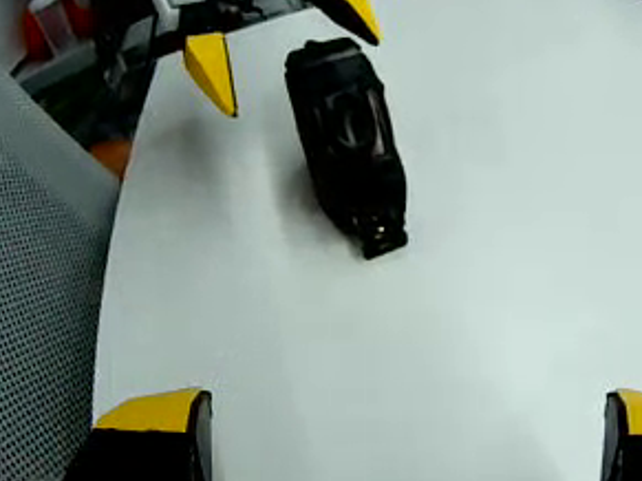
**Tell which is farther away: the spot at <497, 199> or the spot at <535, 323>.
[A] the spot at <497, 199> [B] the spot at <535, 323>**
A

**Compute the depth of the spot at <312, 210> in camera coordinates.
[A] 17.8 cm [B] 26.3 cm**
B

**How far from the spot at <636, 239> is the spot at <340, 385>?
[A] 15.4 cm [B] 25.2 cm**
A

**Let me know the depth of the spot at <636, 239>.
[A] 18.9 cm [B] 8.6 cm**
A

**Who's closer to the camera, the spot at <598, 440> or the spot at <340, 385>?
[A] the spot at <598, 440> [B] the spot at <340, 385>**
A

